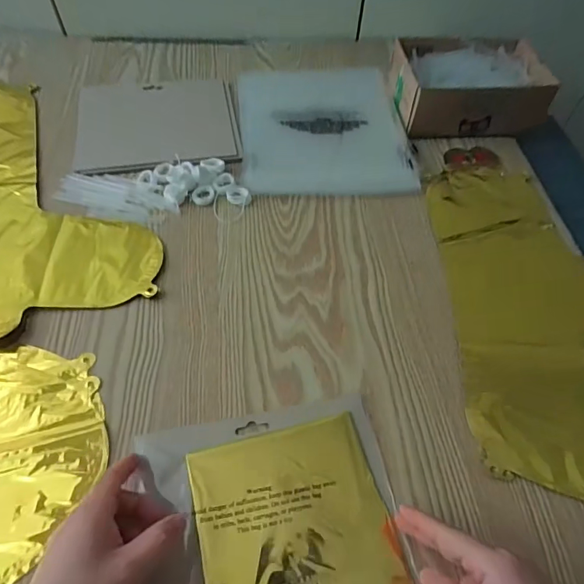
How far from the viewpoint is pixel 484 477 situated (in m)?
0.36

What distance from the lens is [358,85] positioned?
631mm

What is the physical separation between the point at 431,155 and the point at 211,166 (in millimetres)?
284

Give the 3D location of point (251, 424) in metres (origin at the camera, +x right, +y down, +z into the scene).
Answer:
(-0.034, 0.110, 0.371)

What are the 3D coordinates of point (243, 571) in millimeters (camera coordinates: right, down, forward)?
(-34, 194, 308)

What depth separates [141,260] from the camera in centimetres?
46.1

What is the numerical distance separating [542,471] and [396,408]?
12.4 centimetres

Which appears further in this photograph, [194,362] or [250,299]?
[250,299]

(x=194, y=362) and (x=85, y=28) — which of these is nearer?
(x=194, y=362)

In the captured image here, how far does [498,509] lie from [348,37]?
28.89 inches

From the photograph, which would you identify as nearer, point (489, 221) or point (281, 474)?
point (281, 474)

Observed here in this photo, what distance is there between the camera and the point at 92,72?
65.2 cm

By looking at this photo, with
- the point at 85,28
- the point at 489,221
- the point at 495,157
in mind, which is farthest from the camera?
the point at 85,28

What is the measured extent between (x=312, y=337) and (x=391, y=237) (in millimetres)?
160

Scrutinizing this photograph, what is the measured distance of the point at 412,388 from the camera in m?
0.40

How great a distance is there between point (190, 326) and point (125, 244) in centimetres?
12.8

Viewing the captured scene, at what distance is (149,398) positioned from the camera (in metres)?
0.38

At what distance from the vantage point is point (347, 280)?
463 millimetres

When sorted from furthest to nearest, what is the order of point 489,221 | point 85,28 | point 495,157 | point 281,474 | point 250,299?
point 85,28, point 495,157, point 489,221, point 250,299, point 281,474

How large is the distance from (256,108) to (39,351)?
0.40 metres

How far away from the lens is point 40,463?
1.135 ft

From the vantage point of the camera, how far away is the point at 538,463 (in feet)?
1.19

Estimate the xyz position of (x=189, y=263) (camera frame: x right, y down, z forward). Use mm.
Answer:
(-107, -30, 465)
